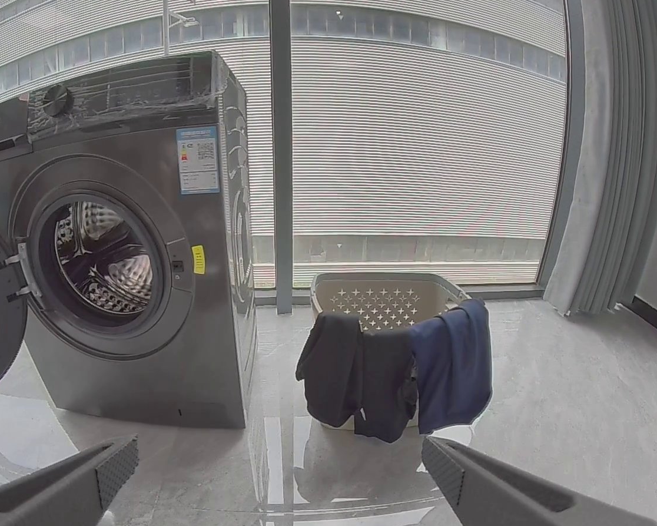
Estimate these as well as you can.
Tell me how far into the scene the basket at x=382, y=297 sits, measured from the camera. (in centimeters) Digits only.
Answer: 88.0
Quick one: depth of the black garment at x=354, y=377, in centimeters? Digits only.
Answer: 60.6
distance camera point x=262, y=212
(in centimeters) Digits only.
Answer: 128.6
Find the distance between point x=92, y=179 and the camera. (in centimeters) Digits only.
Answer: 44.5
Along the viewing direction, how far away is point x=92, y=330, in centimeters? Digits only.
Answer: 54.7
